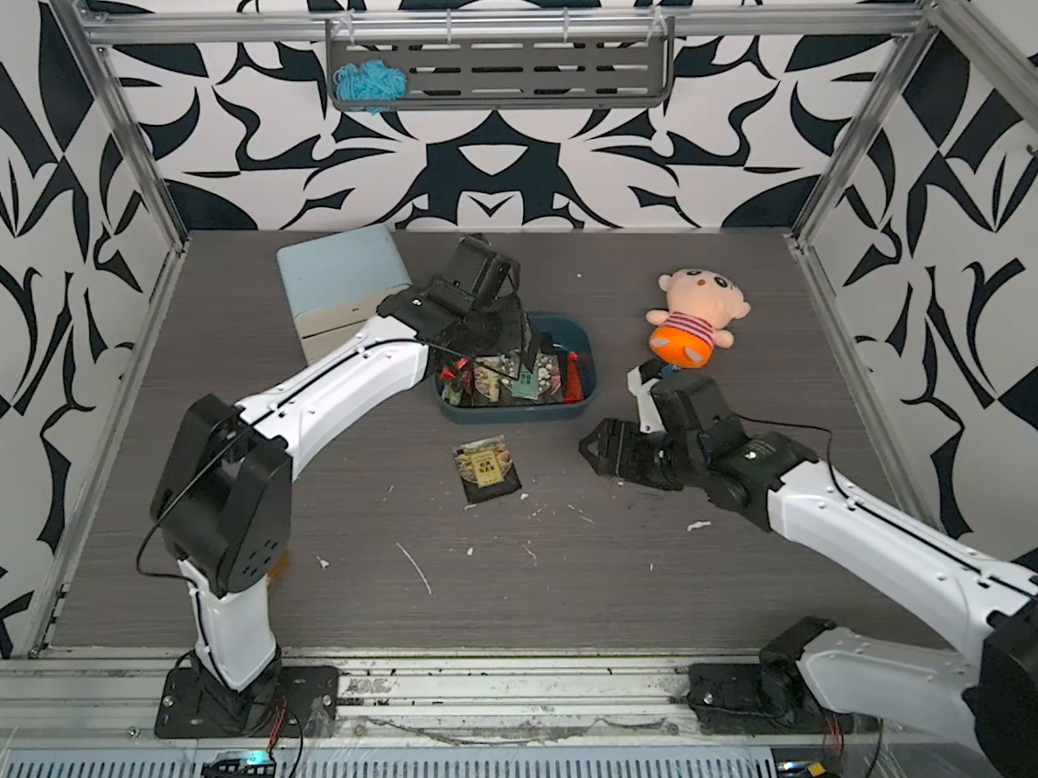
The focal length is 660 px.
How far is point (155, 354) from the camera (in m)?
1.07
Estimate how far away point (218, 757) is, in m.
0.73
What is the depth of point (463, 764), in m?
0.72
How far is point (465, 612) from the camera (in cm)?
81.9
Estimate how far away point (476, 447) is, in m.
0.95
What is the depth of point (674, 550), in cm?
86.8
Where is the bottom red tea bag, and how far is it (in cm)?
(573, 394), 99.6 cm
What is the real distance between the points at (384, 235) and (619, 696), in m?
0.67
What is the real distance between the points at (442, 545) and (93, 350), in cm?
60.4
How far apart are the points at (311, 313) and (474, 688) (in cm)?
50.5
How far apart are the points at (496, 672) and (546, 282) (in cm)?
65.6
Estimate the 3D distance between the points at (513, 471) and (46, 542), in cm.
64.0
